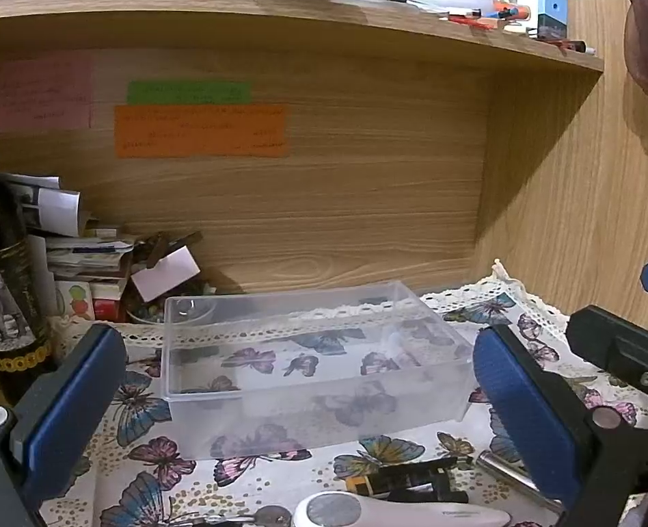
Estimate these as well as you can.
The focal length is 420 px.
the dark fob seen at (225, 526) camera range ... 248 mm
estimated depth of the silver metal tube seen at (516, 478) ... 285 mm
camera-nearest of the surface at (244, 209) and the surface at (470, 33) ... the surface at (470, 33)
real distance the dark fob seen at (225, 526) to the silver metal tube seen at (516, 478) ... 224 mm
Euclidean the surface at (461, 404)–the surface at (456, 11) ... 361 mm
sensor-to-surface at (461, 404) distance ... 363 mm
